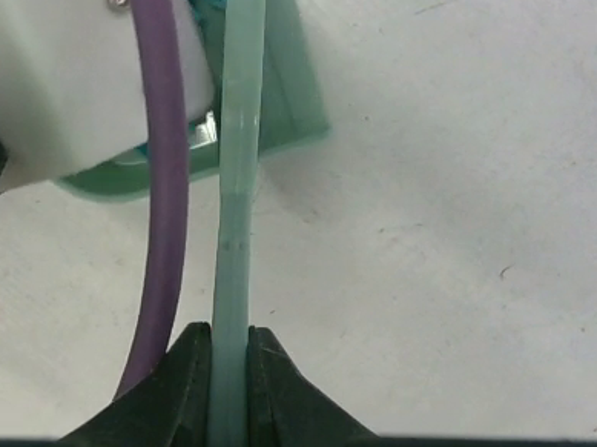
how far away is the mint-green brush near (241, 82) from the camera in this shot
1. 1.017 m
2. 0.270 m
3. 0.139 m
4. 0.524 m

3.

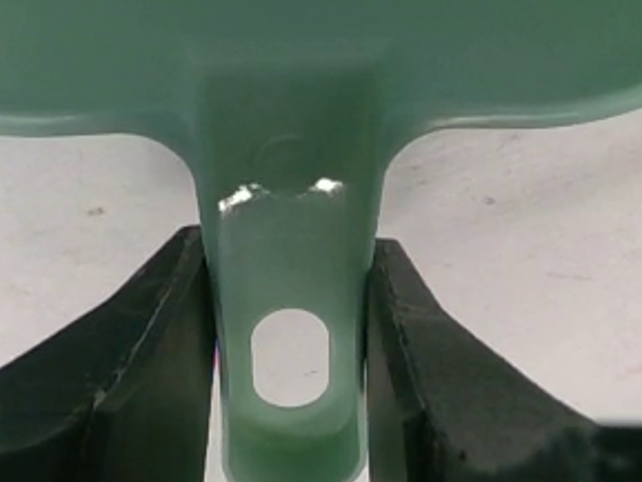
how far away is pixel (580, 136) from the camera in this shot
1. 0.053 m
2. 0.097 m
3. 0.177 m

3.

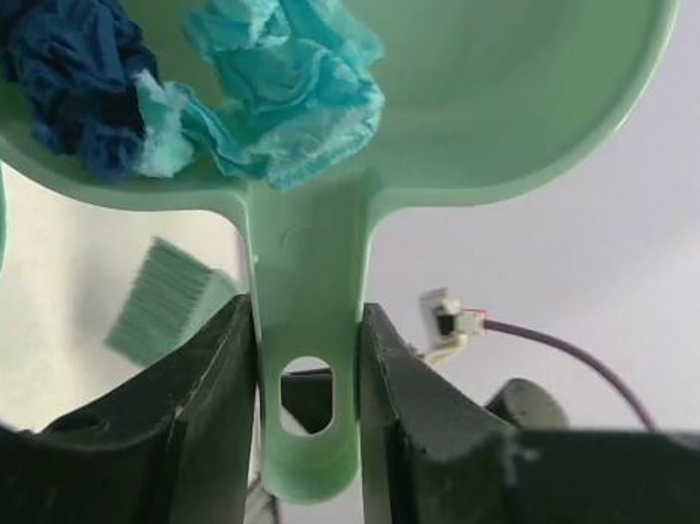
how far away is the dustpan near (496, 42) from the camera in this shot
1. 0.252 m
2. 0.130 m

2.

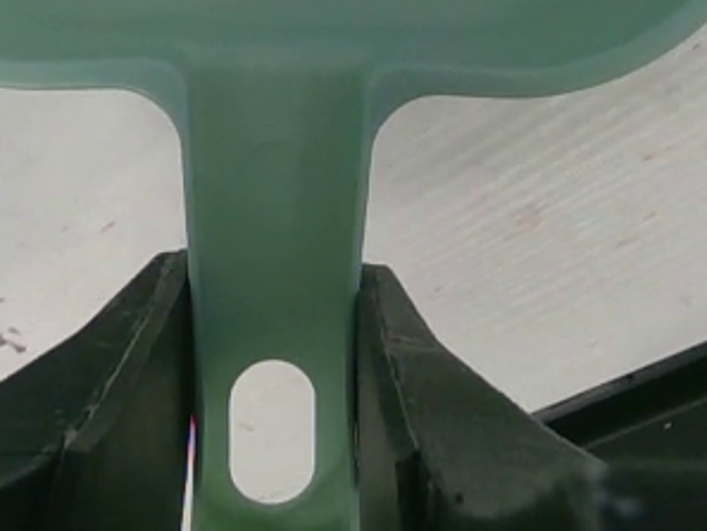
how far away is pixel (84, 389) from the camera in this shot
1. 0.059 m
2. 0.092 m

2.

